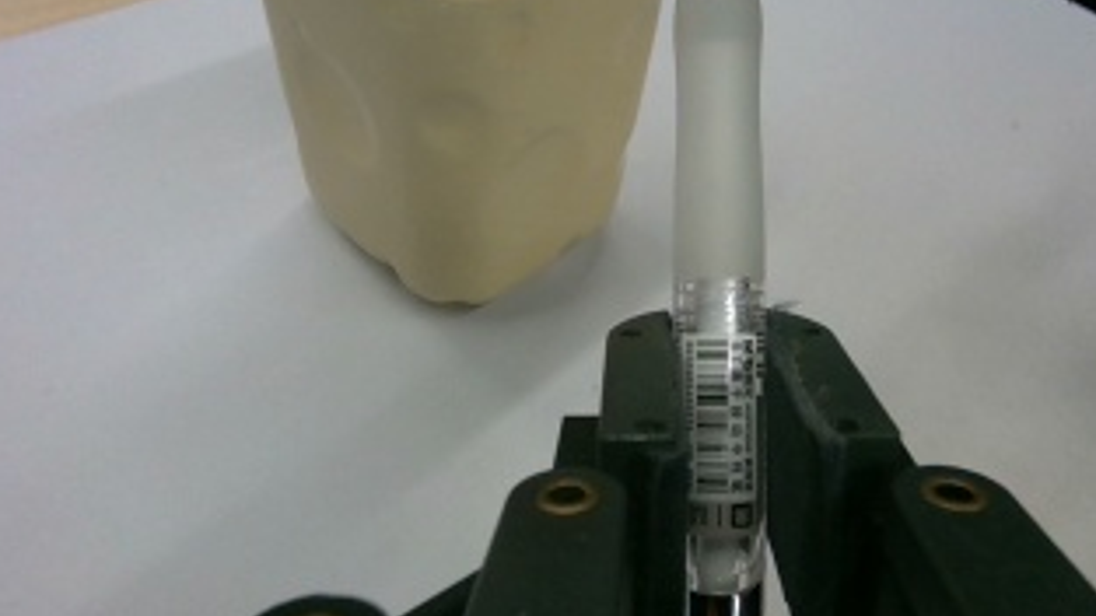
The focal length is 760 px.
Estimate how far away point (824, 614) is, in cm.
7.9
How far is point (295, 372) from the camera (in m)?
0.219
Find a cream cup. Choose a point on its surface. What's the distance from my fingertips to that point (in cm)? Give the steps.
Where the fingertips would meet: pixel (715, 372), depth ≈ 11.4 cm
Cream cup: pixel (460, 96), depth ≈ 16.9 cm
Ahead = object depth - fingertip depth = 16.9 - 11.4 = 5.5 cm
Right of the fingertips ≈ -5.2 cm
Down from the fingertips ≈ -5.8 cm
Distance = √(ahead² + right² + down²) = √(5.5² + (-5.2)² + (-5.8)²) = 9.5 cm
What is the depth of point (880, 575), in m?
0.076
